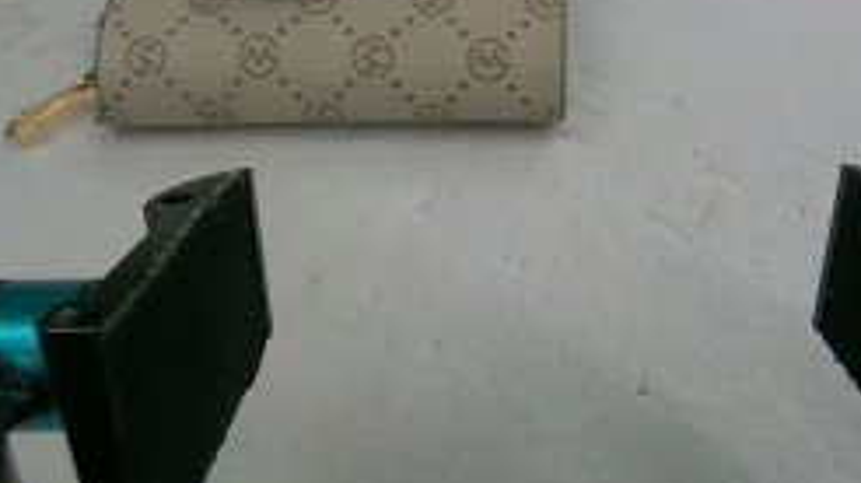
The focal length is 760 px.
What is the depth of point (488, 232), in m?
0.155
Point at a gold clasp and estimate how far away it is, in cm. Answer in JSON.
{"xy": [36, 120], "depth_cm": 17.3}
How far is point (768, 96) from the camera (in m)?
0.175
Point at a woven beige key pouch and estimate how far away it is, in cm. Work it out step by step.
Position in the image: (306, 12)
Edge pixels: (106, 13), (560, 8)
Size in pixels = √((560 - 106)² + (13 - 8)²) = 454 px
Actual size ≈ 9.8 cm
Depth = focal length × actual size / size in pixels = 760 × 9.8 / 454 = 16.4 cm
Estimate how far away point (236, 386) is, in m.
0.095
